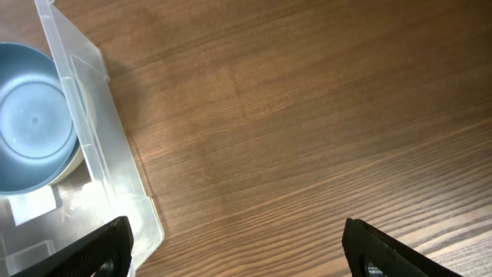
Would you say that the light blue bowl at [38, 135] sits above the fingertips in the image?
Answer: Yes.
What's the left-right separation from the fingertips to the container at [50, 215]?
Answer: Left: 11.8 in.
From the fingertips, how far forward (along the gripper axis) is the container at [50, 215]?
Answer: 8.7 in.
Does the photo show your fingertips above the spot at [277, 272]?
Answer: Yes.
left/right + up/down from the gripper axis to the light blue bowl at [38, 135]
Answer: Left: 12.3 in / down: 3.2 in.
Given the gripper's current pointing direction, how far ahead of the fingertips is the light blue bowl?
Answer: 10.6 in.
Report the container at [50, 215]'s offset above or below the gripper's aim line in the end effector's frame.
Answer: Down: 7.7 in.
